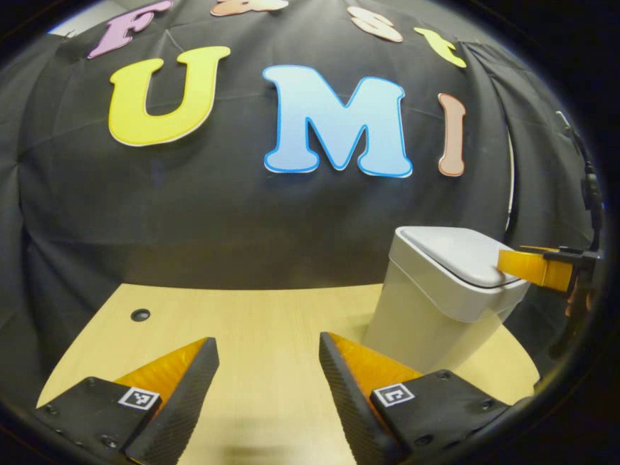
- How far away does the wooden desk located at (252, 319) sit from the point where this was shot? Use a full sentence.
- Relative to the camera, the wooden desk located at (252, 319) sits at a depth of 500 mm.
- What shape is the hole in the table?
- The hole in the table is round.
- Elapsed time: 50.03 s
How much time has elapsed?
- 50.03 s
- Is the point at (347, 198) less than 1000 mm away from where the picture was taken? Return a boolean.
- True
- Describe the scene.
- A fisheye view shows a light wooden table with a white lidded bin on its right side. Behind it hangs a black cloth decorated with large colorful letters. Black and orange gripper fingers reach in from the bottom, and another orange gripper tip touches the bin from the right.
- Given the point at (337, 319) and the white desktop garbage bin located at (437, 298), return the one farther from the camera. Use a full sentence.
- For the point at (337, 319) versus the white desktop garbage bin located at (437, 298), the deeper object is the point at (337, 319).
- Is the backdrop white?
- No, the backdrop is black.
